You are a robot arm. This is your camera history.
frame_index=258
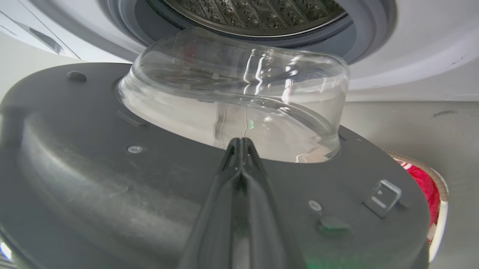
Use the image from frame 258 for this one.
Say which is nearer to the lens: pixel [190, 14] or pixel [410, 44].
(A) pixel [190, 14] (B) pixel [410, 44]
(B)
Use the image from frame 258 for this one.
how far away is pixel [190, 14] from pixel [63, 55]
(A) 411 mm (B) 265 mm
(B)
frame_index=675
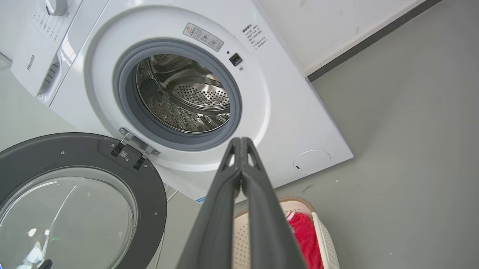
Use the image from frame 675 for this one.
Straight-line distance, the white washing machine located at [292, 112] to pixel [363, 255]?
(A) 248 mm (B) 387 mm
(B)
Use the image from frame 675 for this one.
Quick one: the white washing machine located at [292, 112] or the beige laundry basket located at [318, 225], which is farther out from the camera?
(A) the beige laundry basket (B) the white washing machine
(B)
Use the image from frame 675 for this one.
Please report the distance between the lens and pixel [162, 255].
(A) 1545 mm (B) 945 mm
(B)
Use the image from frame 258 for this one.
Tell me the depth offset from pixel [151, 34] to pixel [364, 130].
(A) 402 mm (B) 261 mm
(B)
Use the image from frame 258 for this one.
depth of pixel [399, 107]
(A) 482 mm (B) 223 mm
(A)
